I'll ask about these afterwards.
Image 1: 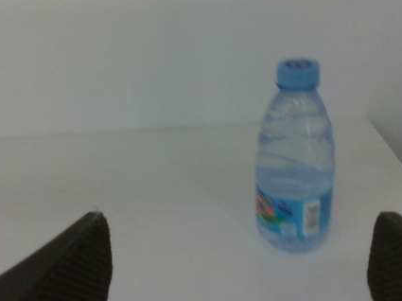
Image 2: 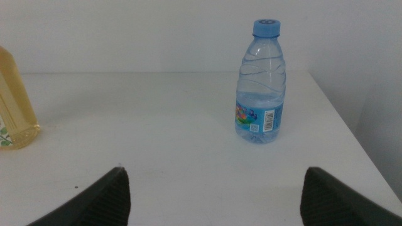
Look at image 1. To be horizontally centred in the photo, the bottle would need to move left.
